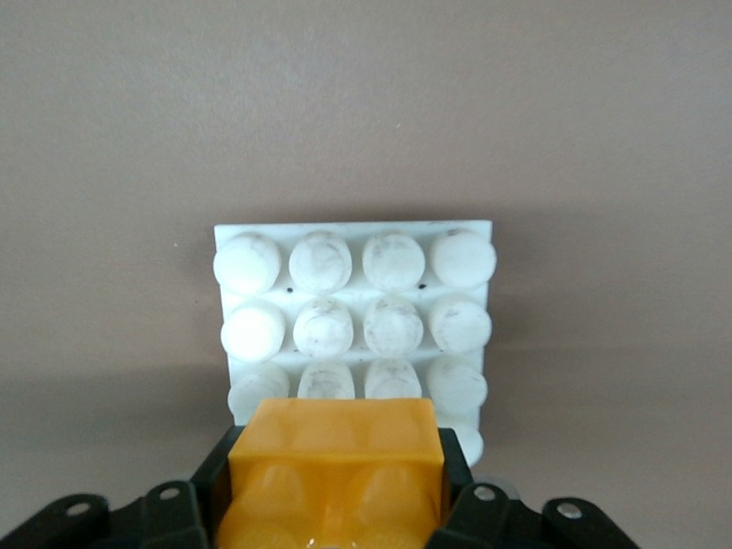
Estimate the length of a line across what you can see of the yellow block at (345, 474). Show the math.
True size ≈ 6.0 cm
Edge pixels: (230, 474), (445, 474)
Apparent size = 445 - 230 = 215 px
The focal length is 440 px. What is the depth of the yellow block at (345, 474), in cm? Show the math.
Depth = focal length * true size / apparent size = 440 * 6.0 / 215 = 12.3 cm
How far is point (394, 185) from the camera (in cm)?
19.6
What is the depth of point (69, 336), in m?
0.208
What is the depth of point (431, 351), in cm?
19.4
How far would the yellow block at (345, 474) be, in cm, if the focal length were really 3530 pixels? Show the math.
Depth = focal length * true size / apparent size = 3530 * 6.0 / 215 = 98.5 cm
